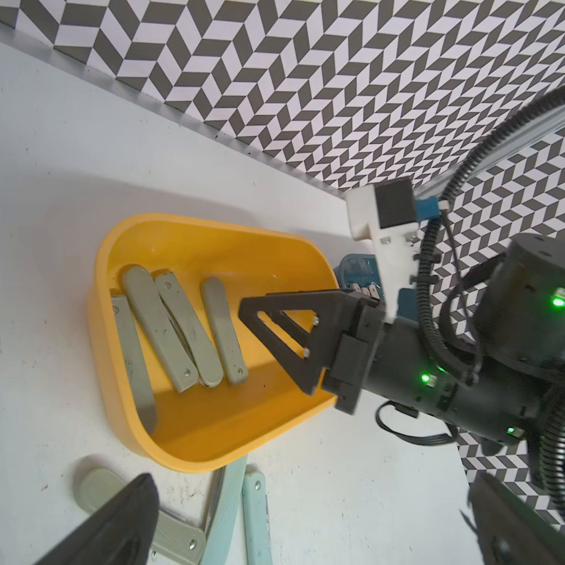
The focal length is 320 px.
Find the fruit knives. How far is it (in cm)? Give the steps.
Position in the image: (159, 333)
Endpoints: (130, 268), (188, 387)
Size in the image = √((188 - 130)² + (387 - 268)²) = 132 px
Real size ≈ 10.4 cm
Distance = focal length · real size / size in the image = 320 · 10.4 / 132 = 25.2 cm
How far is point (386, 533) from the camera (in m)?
0.418
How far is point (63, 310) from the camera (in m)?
0.226
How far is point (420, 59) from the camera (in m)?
0.412
